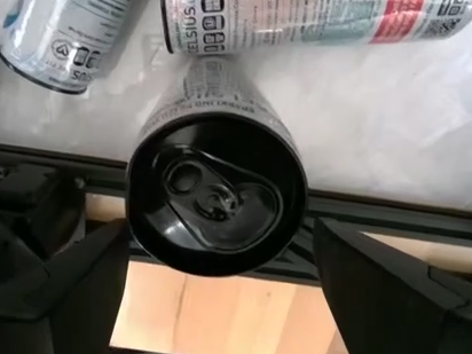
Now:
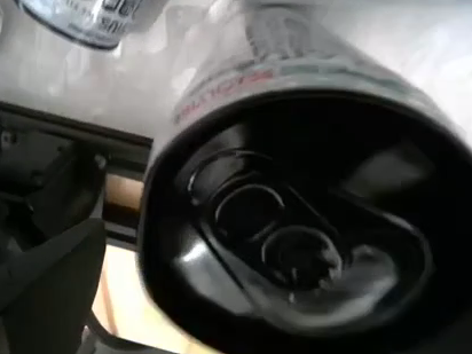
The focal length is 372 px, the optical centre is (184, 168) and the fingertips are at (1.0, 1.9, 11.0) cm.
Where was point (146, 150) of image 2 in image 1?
[118, 169]
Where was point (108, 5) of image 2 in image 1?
[77, 61]
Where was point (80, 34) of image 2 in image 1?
[58, 84]
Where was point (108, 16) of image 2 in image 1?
[78, 69]
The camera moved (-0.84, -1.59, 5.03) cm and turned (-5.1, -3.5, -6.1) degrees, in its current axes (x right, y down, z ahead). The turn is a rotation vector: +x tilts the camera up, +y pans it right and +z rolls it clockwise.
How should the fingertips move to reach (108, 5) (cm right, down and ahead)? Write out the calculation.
Same point in image 1: (77, 61)
Lens distortion: small, but the point shifts too little to triangulate reliably
Depth by eye ≈ 14.4 cm
Right of the camera = (x − centre x) × depth / focal length = (108 − 184) × 14.4 / 372 = -2.9 cm
Down from the camera = (y − centre y) × depth / focal length = (5 − 168) × 14.4 / 372 = -6.3 cm
From the fingertips = (right, down, depth) − fingertips = (-2.9, -6.3, 14.4) − (1.0, 1.9, 11.0) = (-3.9, -8.2, 3.4) cm
Would closing now pinch that exact spot? no
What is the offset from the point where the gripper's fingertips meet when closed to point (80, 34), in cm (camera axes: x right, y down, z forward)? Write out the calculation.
Same point in image 1: (58, 84)
Lens distortion: small
Corrected for the turn = (58, 84) rotated by (5.1, 3.5, 6.1) degrees = (91, 38)
Disparity in x = 91 − 80 = 11 px
Pixels from centre = 91 − 184 = -93 px
Depth = (focal length × move right − pixels from centre × move ahead) / disparity = (372 × (-0.84) − (-93) × 5.03) / 11 = (-312.48 − (-467.79)) / 11 = 155.31 / 11 = 14.1 cm
Right of the camera = (x − centre x) × depth / focal length = (80 − 184) × 14.1 / 372 = -3.9 cm
Down from the camera = (y − centre y) × depth / focal length = (34 − 168) × 14.1 / 372 = -5.1 cm
From the fingertips = (right, down, depth) − fingertips = (-3.9, -5.1, 14.1) − (1.0, 1.9, 11.0) = (-4.9, -7.0, 3.1) cm
Would closing now pinch that exact spot? no
